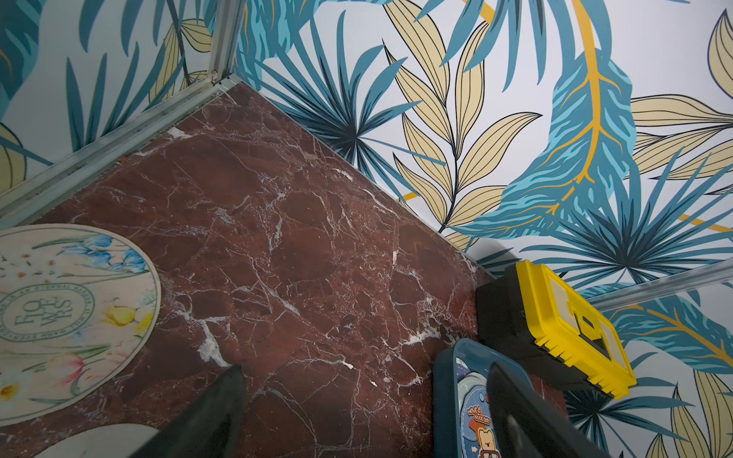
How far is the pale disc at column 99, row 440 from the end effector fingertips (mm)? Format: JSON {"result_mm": 314}
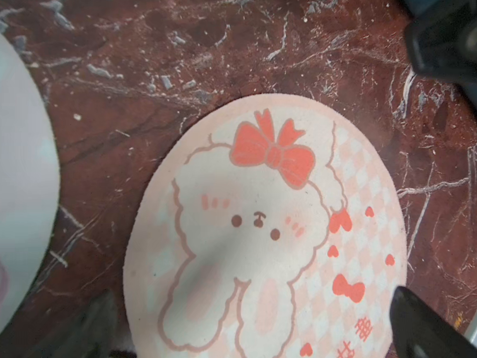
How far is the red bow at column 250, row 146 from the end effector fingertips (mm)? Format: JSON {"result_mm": 80}
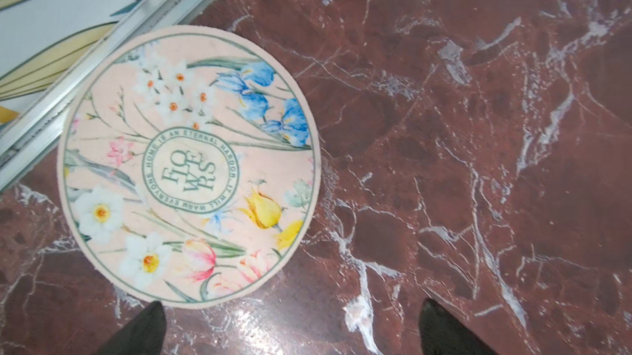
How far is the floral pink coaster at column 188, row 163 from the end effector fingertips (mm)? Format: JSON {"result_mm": 118}
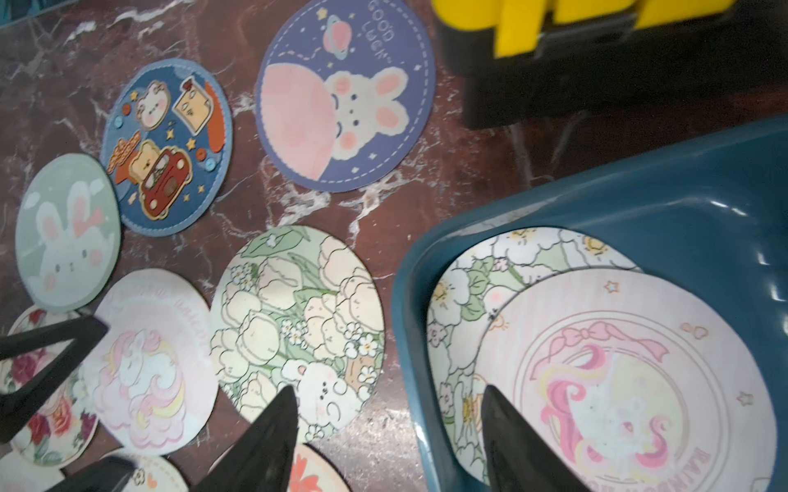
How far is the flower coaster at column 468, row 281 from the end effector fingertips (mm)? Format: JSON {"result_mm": 139}
